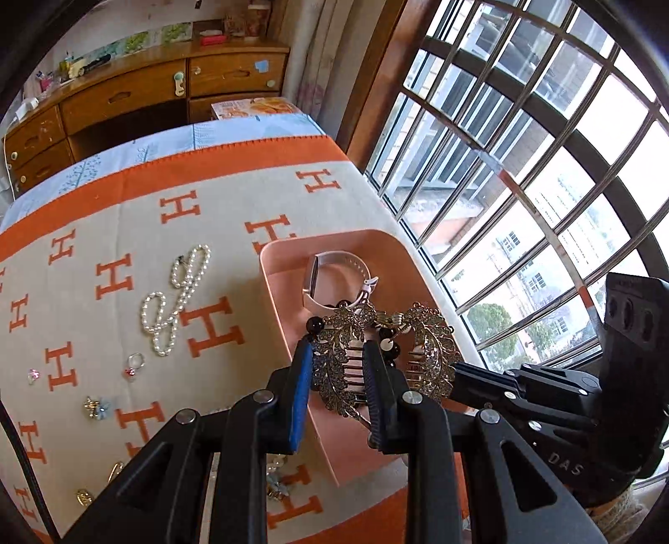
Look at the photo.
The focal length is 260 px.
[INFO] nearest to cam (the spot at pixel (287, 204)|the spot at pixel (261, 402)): The spot at pixel (261, 402).
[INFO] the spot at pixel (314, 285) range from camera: 21 centimetres.
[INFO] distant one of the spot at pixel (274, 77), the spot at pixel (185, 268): The spot at pixel (274, 77).
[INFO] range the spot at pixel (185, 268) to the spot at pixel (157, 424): 14 centimetres.
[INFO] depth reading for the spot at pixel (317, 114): 84 centimetres.
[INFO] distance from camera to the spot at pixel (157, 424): 14 centimetres.
